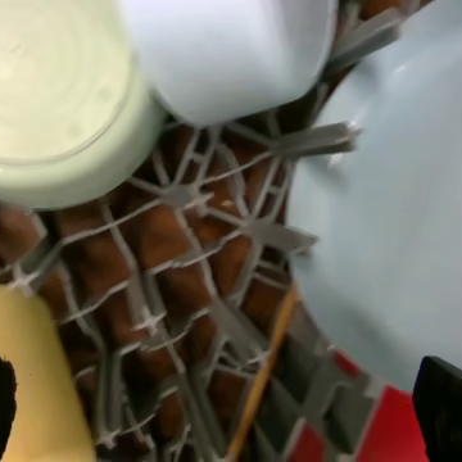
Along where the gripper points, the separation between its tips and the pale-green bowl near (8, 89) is eight centimetres.
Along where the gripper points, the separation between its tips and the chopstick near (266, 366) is thirteen centimetres.
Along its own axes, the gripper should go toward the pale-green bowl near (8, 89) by seven centimetres left and five centimetres up.
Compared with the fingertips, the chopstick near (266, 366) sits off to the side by three centimetres right.
